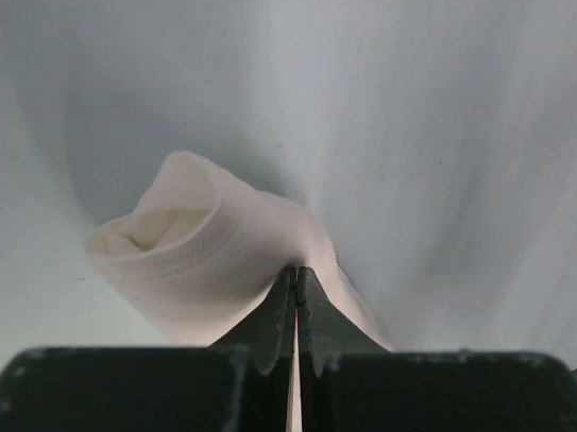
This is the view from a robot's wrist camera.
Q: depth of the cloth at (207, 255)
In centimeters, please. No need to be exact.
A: 13 centimeters
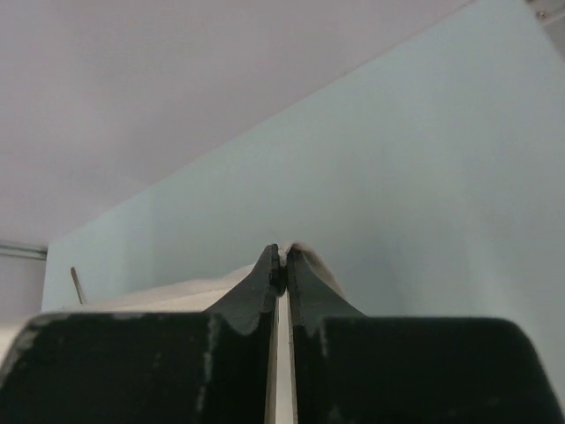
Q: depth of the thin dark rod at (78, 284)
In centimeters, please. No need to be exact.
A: 77 centimeters
